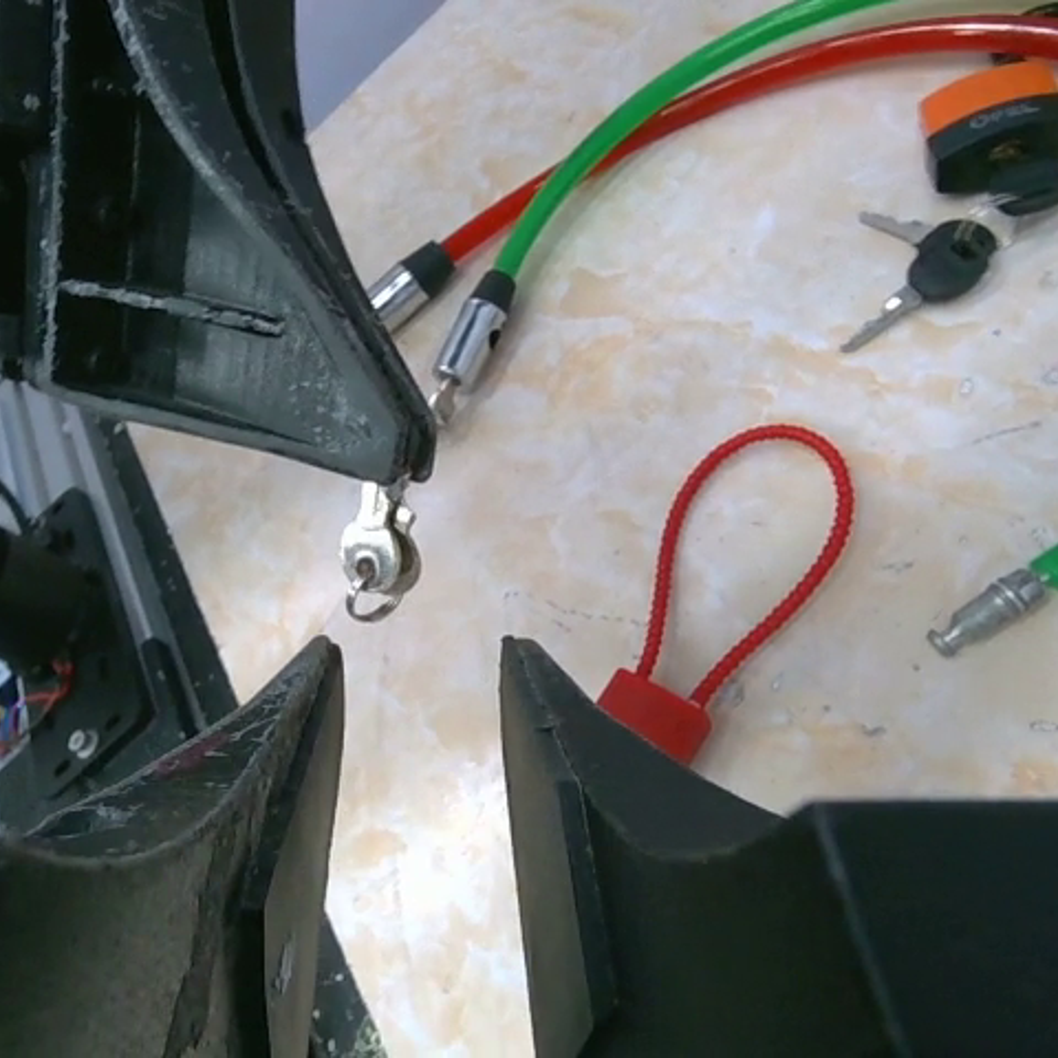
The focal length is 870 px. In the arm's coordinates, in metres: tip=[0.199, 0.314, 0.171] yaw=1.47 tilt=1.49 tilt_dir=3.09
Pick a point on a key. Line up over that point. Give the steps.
Key: pixel (957, 252)
Spot straight below the gripper: (688, 857)
Gap right in the picture: about 0.131 m
Gap up in the picture: about 0.185 m
Picture right, in the arm's axes = (cos(yaw), sin(yaw)) = (cos(1.47), sin(1.47)) = (0.101, 0.995)
Picture up, in the arm's axes = (-sin(yaw), cos(yaw)) = (-0.995, 0.101)
Move = gap right * picture right + gap up * picture up = 0.131 * (0.101, 0.995) + 0.185 * (-0.995, 0.101) = (-0.171, 0.149) m
New position = tip + move = (0.199, 0.314) + (-0.171, 0.149) = (0.028, 0.463) m
Distance to move = sqrt((-0.171)^2 + 0.149^2) = 0.227 m
Lined up to begin with (within 0.02 m)? 0.227 >= 0.02, so no
